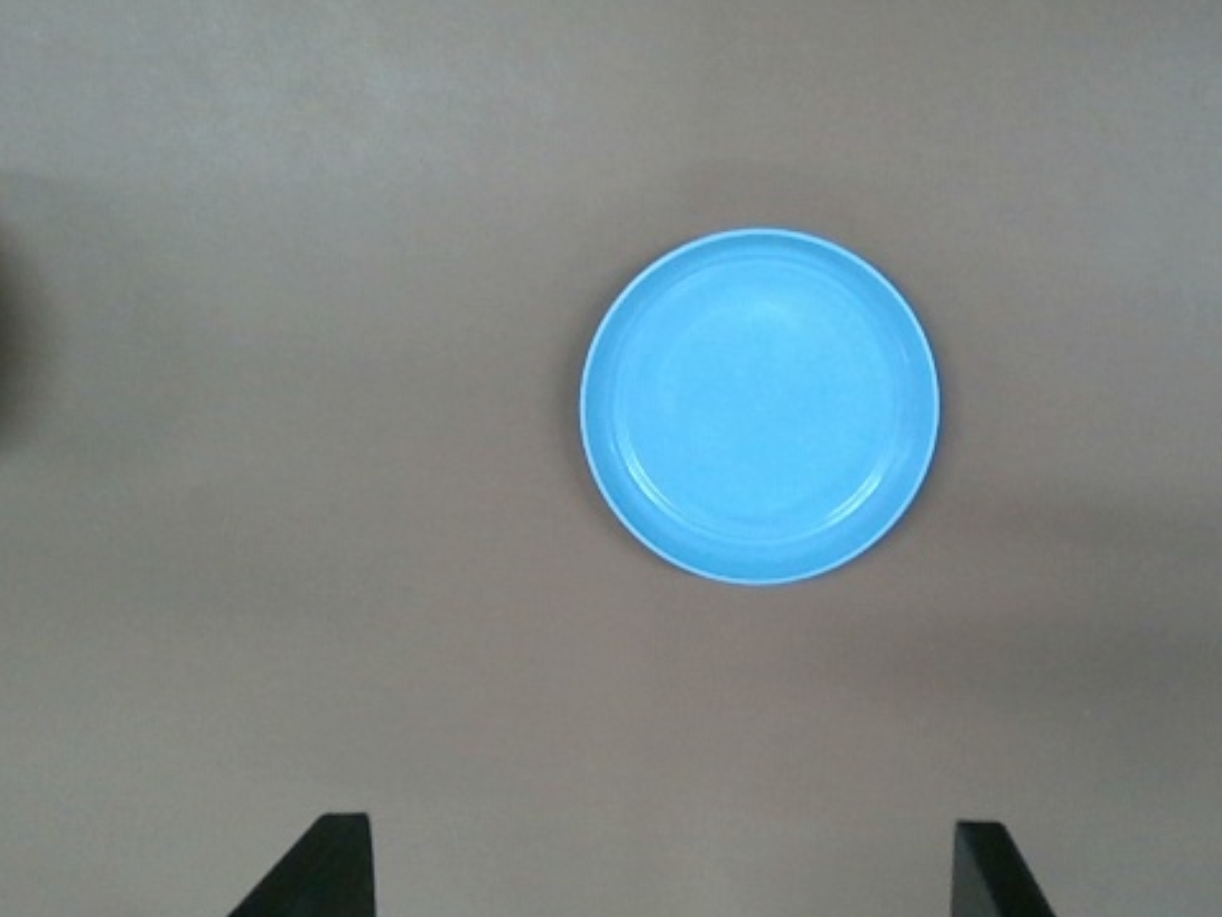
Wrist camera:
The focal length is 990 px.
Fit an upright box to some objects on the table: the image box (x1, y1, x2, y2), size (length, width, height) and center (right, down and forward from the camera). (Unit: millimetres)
blue plate: [580, 229, 939, 583]; [195, 195, 16]; [84, -27, 554] mm

